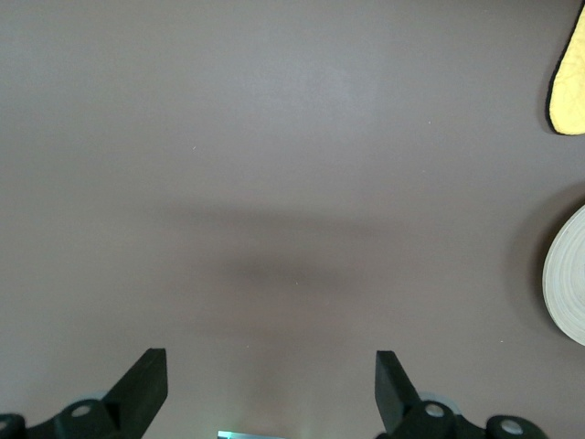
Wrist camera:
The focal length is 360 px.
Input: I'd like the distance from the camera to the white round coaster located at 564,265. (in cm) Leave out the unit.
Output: 56.9
